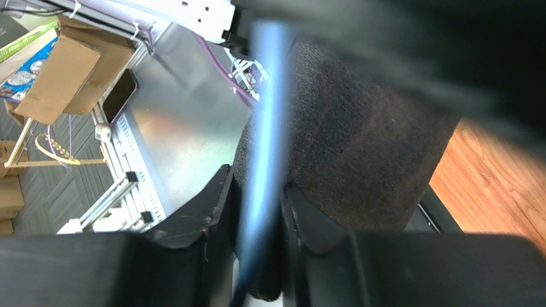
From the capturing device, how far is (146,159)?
0.749m

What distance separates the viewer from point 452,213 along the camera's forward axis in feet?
1.399

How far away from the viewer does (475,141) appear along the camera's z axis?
414 millimetres

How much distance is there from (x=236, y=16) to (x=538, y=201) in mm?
444

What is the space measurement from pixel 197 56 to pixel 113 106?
30.9 cm

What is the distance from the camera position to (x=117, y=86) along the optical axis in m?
0.806

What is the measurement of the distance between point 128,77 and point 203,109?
27.6 cm

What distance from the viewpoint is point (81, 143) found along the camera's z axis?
6.988ft

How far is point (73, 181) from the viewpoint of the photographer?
96.40 inches

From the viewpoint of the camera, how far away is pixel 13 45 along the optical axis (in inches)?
24.52

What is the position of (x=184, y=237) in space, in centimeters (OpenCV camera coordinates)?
(-2.1, 2.0, 7.4)

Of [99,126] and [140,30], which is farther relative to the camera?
[99,126]

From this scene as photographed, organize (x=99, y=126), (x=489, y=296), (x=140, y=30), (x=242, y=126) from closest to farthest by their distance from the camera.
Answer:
(x=489, y=296), (x=242, y=126), (x=140, y=30), (x=99, y=126)

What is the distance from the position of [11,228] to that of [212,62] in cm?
358.8

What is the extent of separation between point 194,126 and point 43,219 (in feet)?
9.392

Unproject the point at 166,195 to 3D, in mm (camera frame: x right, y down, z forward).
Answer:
(-244, 96, 708)

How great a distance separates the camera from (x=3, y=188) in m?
2.900

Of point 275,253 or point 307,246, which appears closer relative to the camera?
point 307,246

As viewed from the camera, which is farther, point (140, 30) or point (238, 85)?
point (140, 30)

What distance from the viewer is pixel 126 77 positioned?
786 mm

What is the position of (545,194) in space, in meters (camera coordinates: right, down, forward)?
(0.318, 0.048, 0.379)

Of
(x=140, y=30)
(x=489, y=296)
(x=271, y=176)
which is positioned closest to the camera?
(x=489, y=296)

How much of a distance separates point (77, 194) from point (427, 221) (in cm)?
265.6
